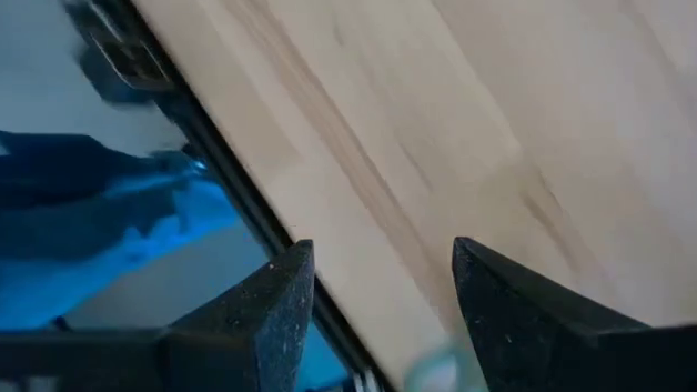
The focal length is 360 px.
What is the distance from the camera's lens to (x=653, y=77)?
0.703 feet

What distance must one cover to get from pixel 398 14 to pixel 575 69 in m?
0.119

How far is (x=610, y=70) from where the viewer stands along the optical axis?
0.721 ft

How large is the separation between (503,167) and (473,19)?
0.100 metres

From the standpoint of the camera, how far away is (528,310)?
0.068 m

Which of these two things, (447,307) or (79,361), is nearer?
(79,361)

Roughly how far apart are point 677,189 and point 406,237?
0.568 ft

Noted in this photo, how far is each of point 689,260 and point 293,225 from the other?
275 mm

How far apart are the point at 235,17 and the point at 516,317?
296mm

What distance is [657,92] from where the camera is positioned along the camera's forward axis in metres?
0.215

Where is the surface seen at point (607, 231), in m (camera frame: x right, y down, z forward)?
(0.172, 0.024, 0.238)

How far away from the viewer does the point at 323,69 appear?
273 millimetres

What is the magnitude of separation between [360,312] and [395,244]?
0.069 metres

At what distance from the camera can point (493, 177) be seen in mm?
252

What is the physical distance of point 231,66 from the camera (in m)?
0.295

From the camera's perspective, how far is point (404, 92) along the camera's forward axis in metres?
0.258

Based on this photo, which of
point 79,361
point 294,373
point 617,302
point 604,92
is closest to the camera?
point 79,361

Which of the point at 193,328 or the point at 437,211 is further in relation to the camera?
the point at 437,211

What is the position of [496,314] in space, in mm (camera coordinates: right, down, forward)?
(33, 27, 81)

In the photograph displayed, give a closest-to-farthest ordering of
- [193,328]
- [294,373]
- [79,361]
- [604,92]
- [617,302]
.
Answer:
[79,361] → [193,328] → [294,373] → [604,92] → [617,302]

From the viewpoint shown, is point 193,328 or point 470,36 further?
point 470,36

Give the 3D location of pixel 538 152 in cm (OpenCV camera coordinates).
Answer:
(12.7, -2.9, 24.0)

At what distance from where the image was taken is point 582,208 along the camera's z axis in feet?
0.786
